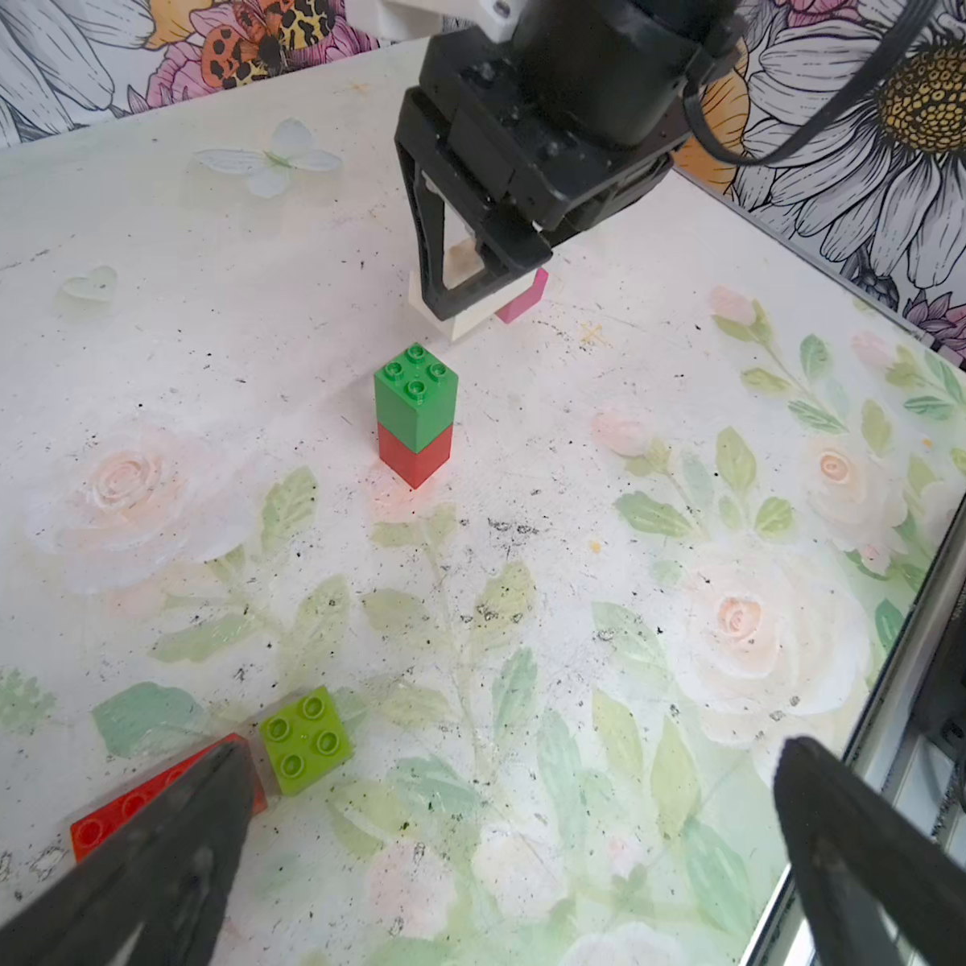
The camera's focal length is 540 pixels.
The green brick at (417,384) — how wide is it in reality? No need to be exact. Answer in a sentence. I'd estimate 5 centimeters.
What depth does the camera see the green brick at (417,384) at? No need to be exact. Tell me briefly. 28 centimeters, roughly.
